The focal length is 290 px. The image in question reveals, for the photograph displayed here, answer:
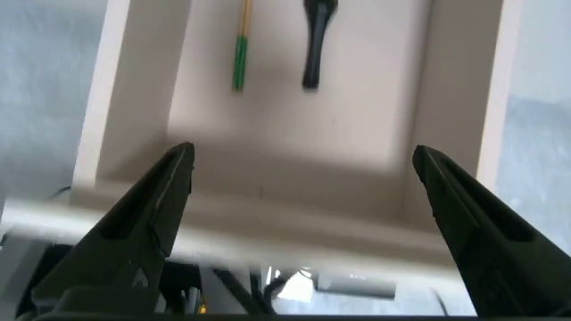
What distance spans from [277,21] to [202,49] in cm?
11.4

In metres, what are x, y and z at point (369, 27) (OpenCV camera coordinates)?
(0.122, -0.190, 0.417)

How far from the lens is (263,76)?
16.00 inches

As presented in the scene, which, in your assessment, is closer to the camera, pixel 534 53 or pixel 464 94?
pixel 464 94

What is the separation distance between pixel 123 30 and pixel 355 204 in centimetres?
33.4

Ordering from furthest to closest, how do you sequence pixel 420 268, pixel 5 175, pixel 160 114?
1. pixel 5 175
2. pixel 160 114
3. pixel 420 268

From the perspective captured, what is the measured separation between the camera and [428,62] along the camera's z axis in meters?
0.383

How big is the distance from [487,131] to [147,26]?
337 mm

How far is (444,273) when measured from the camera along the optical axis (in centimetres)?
22.2

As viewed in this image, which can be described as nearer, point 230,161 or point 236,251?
point 236,251

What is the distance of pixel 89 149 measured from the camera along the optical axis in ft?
0.802

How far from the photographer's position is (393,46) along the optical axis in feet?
1.367

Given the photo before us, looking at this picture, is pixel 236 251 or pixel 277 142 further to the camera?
pixel 277 142

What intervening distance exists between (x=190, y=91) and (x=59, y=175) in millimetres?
617

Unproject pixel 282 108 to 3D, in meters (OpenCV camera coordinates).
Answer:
(-0.004, -0.071, 0.406)

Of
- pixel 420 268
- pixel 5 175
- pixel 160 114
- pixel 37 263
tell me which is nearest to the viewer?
pixel 420 268

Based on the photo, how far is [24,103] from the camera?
0.783 m

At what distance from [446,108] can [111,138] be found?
34.4 centimetres

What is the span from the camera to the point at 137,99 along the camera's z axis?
0.296 m

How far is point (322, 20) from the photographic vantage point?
39.8 centimetres

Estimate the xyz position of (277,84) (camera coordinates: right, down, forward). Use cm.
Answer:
(-1.0, -10.5, 40.7)

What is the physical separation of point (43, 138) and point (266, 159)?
73.2cm

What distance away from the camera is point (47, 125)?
780mm
